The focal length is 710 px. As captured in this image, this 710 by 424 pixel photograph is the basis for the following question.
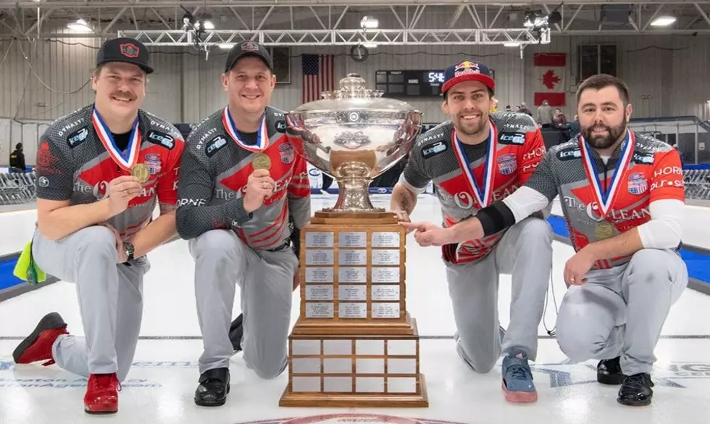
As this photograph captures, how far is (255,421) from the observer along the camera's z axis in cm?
213

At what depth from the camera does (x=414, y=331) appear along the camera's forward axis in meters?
2.34

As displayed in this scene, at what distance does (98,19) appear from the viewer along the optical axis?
61.3ft

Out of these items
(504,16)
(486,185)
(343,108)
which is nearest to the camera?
(343,108)

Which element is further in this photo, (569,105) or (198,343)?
(569,105)

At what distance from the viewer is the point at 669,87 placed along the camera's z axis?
909 inches

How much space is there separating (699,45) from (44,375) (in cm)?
2422

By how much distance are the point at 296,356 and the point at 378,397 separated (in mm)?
296

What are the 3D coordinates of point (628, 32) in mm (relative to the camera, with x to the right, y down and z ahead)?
(8038, -5259, 20875)

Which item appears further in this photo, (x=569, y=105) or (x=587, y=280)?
(x=569, y=105)

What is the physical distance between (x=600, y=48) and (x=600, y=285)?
70.8 ft

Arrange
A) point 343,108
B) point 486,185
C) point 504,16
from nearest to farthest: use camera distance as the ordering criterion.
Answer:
1. point 343,108
2. point 486,185
3. point 504,16

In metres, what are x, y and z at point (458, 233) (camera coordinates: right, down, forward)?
(0.38, 0.08, 2.61)

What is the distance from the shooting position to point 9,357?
2914 millimetres

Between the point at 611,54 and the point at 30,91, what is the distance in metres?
17.8

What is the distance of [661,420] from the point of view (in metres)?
2.11

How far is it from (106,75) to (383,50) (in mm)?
20404

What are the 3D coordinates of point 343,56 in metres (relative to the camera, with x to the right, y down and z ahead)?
(-0.35, -4.85, 22.11)

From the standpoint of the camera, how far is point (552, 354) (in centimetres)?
293

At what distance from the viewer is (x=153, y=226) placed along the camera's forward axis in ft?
8.34

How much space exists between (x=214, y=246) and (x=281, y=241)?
1.75ft

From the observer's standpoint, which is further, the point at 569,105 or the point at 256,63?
the point at 569,105

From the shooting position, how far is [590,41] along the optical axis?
22484 millimetres
